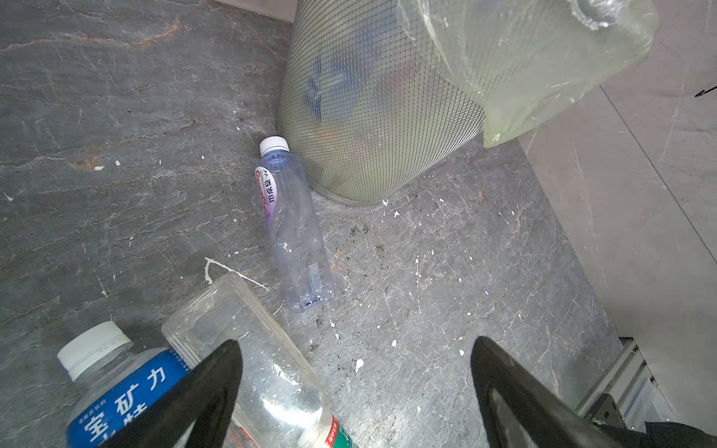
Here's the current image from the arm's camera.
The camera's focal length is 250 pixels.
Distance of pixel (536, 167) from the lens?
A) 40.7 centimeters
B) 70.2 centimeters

B)

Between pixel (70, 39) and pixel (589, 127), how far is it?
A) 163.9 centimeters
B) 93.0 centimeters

B)

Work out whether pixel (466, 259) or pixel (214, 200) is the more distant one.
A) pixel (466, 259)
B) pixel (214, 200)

A)

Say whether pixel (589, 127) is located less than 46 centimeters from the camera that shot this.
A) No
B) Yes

A)

